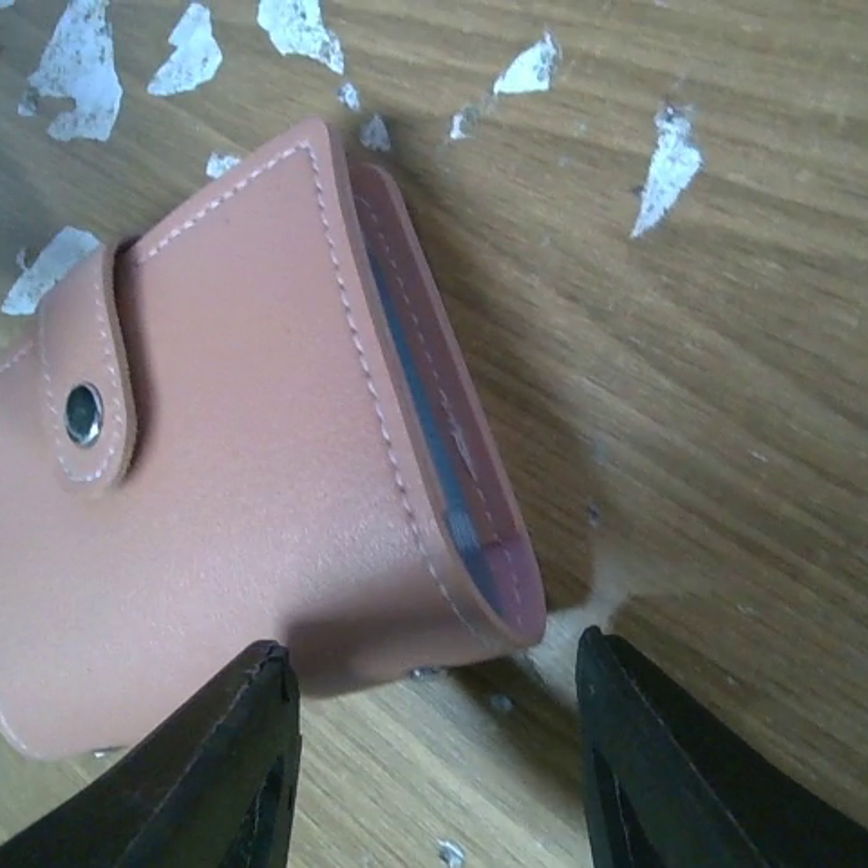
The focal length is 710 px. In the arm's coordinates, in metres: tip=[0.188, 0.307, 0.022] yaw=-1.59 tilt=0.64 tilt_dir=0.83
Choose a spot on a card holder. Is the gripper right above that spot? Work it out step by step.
Card holder: at (228, 447)
Spot straight below the gripper: (438, 679)
Gap right in the image ≈ -0.028 m
Gap up in the image ≈ 0.031 m
Image right, in the arm's axes = (cos(yaw), sin(yaw)) = (cos(-1.59), sin(-1.59)) = (-0.019, -1.000)
Image up, in the arm's axes = (-sin(yaw), cos(yaw)) = (1.000, -0.019)
Move = gap right × image right + gap up × image up = -0.028 × (-0.019, -1.000) + 0.031 × (1.000, -0.019) = (0.032, 0.027) m
Goal = tip + move = (0.188, 0.307) + (0.032, 0.027) = (0.220, 0.334) m
Length of the move = √(0.032² + 0.027²) = 0.042 m
Lined up (within 0.02 m)? 0.042 ≥ 0.02, so no
